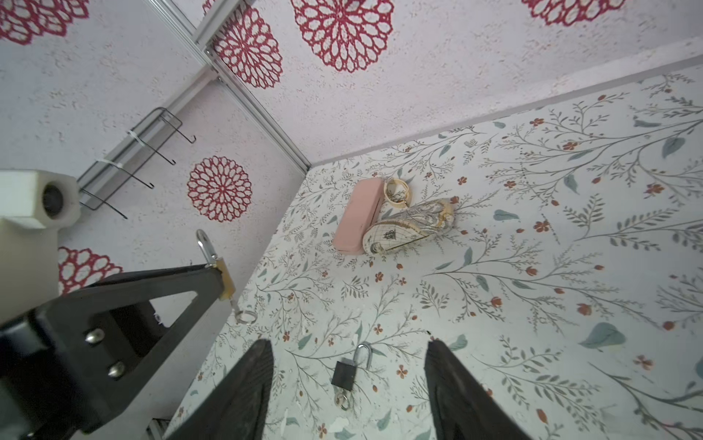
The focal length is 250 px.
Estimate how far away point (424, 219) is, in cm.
37.9
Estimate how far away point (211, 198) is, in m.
0.664
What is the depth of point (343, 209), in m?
0.582
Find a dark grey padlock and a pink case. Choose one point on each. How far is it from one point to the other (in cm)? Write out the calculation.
Dark grey padlock: pixel (345, 371), depth ≈ 34.5 cm
Pink case: pixel (360, 216), depth ≈ 48.5 cm
Offset across the image ≈ 20.5 cm
Depth offset = 48.5 - 34.5 = 14.0 cm
Straight-line distance = sqrt(offset across the image^2 + depth offset^2) = sqrt(20.5^2 + 14.0^2) = 24.8 cm
